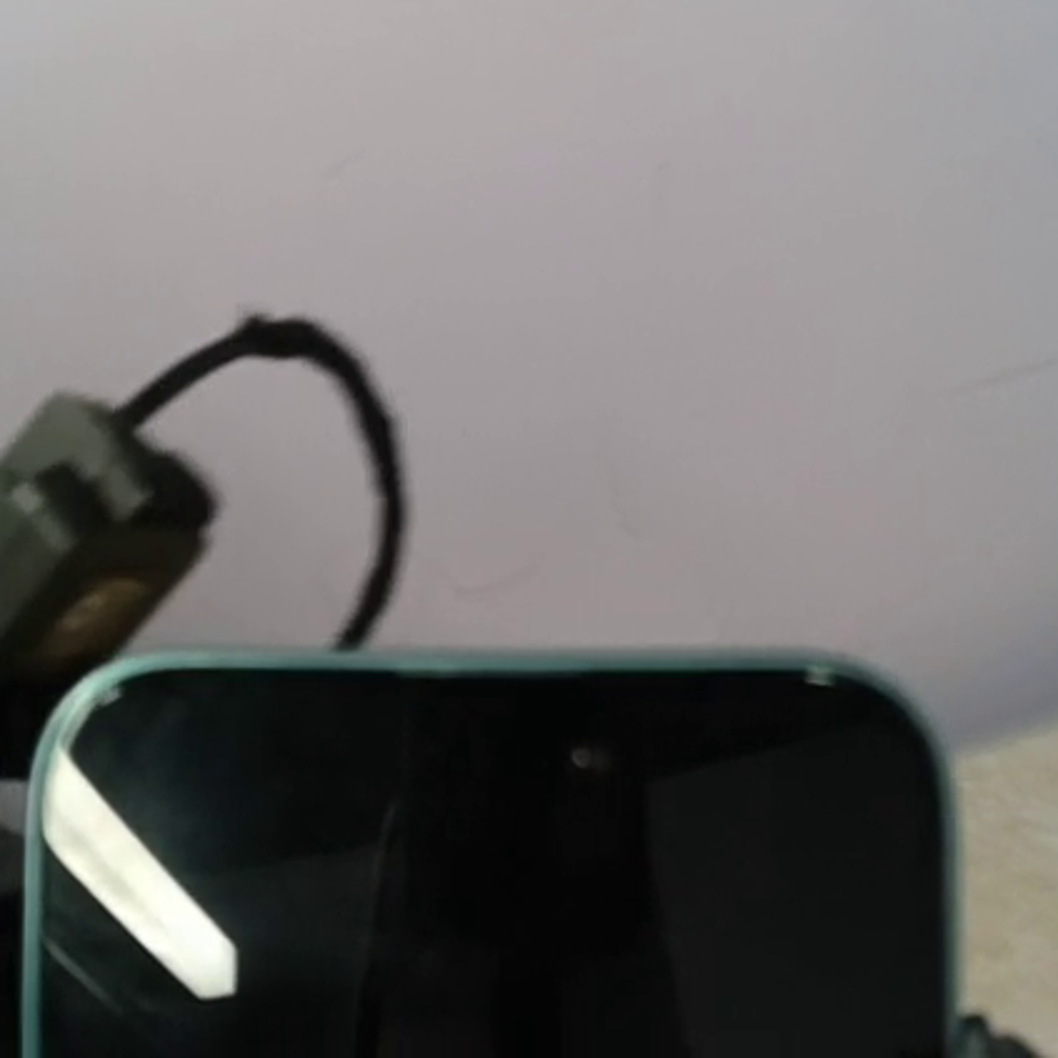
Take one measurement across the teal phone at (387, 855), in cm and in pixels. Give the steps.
Actual size: about 6.9 cm
Endpoints: (28, 855), (949, 855)
Apparent size = 949 - 28 = 921 px
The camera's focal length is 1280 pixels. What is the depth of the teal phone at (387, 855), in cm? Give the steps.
Depth = focal length * actual size / apparent size = 1280 * 6.9 / 921 = 9.6 cm
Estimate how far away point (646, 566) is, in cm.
59.4
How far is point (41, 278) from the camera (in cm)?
49.5
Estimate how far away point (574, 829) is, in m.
0.090
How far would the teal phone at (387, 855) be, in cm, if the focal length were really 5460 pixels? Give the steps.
Depth = focal length * actual size / apparent size = 5460 * 6.9 / 921 = 40.9 cm
